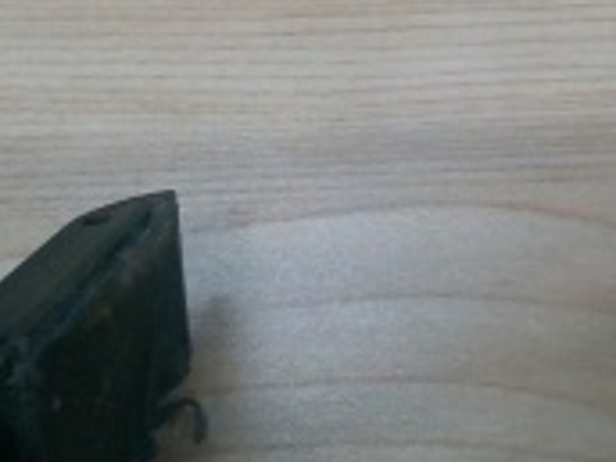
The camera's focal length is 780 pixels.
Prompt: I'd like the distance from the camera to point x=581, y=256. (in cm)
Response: It's roughly 10.5 cm from the lens.

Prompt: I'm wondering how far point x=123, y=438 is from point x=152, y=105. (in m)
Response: It's about 0.061 m.

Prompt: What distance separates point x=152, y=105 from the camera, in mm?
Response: Depth: 125 mm.

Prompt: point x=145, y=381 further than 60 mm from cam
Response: Yes.

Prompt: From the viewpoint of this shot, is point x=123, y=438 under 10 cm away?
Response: Yes.

